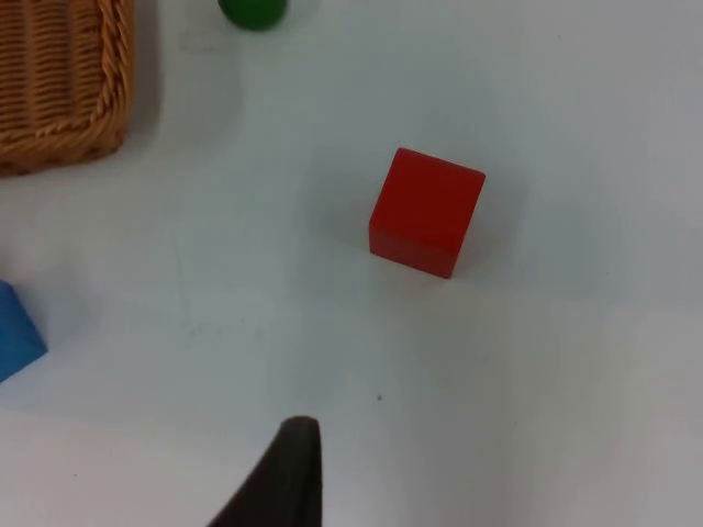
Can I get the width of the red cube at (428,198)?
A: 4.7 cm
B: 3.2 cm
A
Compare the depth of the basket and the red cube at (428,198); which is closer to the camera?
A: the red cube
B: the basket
A
